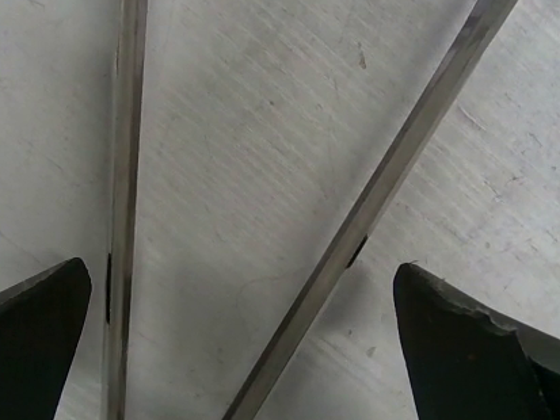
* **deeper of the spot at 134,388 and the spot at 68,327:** The spot at 134,388.
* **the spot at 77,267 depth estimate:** 15 centimetres.
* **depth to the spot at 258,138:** 16 centimetres.
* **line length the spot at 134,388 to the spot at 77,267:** 5 centimetres.
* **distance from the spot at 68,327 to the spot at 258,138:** 7 centimetres.
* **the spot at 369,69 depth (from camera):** 16 centimetres.
